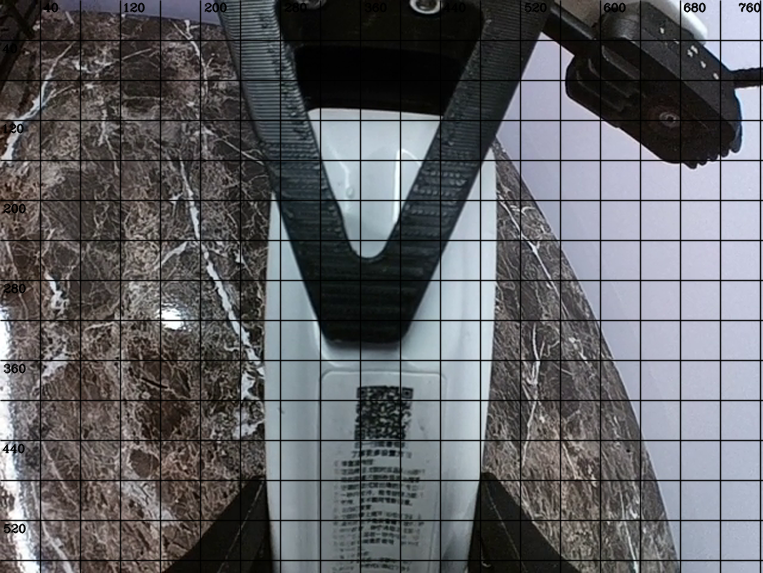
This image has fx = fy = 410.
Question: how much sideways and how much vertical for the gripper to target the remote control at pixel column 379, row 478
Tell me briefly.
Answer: About 0.2 cm right and 2.1 cm up.

